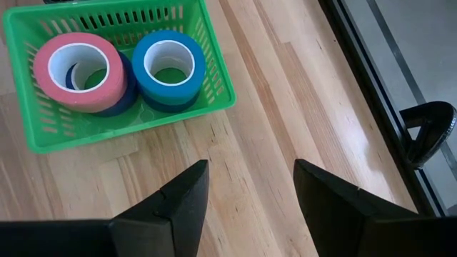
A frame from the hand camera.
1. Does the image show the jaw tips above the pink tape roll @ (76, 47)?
no
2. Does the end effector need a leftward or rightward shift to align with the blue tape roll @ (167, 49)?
left
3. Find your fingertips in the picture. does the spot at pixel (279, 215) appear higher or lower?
lower
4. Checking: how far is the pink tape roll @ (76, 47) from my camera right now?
181 mm
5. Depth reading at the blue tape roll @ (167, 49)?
204 mm
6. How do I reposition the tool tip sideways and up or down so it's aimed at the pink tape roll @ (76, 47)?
left 134 mm, up 53 mm
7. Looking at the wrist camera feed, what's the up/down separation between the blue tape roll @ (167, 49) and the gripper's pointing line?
up 50 mm
